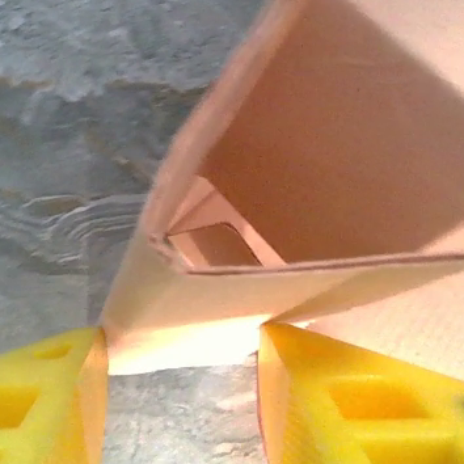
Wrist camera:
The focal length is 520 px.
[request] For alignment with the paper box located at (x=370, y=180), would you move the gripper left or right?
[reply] right
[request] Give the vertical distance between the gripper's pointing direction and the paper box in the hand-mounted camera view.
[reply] up: 3.5 cm
